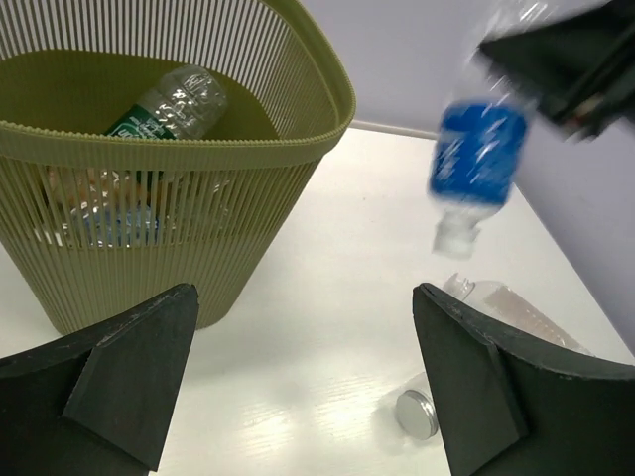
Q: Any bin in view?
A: Yes.
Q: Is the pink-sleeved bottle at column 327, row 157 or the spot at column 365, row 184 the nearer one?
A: Pink-sleeved bottle not found.
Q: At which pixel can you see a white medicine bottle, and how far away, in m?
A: No white medicine bottle visible.
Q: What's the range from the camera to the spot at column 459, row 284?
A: 0.558 metres.
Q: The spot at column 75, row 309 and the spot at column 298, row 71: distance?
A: 0.270 metres.
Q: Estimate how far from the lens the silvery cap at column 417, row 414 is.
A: 0.426 metres.
